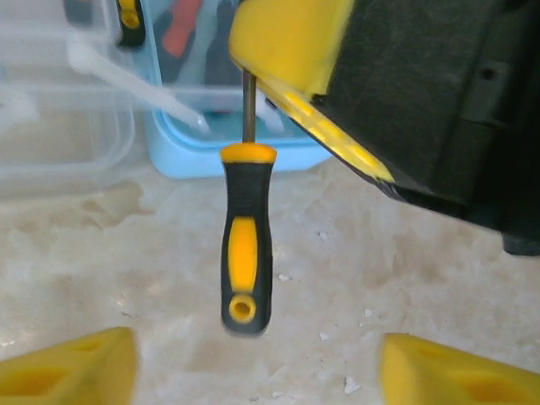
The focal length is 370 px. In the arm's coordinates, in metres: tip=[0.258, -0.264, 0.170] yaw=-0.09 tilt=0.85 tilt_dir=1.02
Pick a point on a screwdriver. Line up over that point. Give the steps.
Screwdriver: pixel (247, 239)
Where the gripper would land: (144, 333)
Offset right in the image: about 0.002 m
Offset up in the image: about 0.031 m
Image right, in the arm's axes = (cos(yaw), sin(yaw)) = (cos(-0.09), sin(-0.09)) = (0.996, -0.090)
Image up, in the arm's axes = (-sin(yaw), cos(yaw)) = (0.090, 0.996)
Move = offset right * image right + offset up * image up = 0.002 * (0.996, -0.090) + 0.031 * (0.090, 0.996) = (0.005, 0.031) m
Goal = tip + move = (0.258, -0.264) + (0.005, 0.031) = (0.263, -0.233) m
Distance to move = sqrt(0.005^2 + 0.031^2) = 0.031 m
Lined up already (within 0.02 m)? 0.031 >= 0.02, so no
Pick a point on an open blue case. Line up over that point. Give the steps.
Open blue case: pixel (186, 160)
Where the gripper would land: (144, 333)
Offset right in the image: about 0.007 m
Offset up in the image: about 0.097 m
Image right, in the arm's axes = (cos(yaw), sin(yaw)) = (cos(-0.09), sin(-0.09)) = (0.996, -0.090)
Image up, in the arm's axes = (-sin(yaw), cos(yaw)) = (0.090, 0.996)
Move = offset right * image right + offset up * image up = 0.007 * (0.996, -0.090) + 0.097 * (0.090, 0.996) = (0.016, 0.096) m
Goal = tip + move = (0.258, -0.264) + (0.016, 0.096) = (0.274, -0.168) m
Distance to move = sqrt(0.016^2 + 0.096^2) = 0.097 m
Lined up already (within 0.02 m)? 0.097 >= 0.02, so no
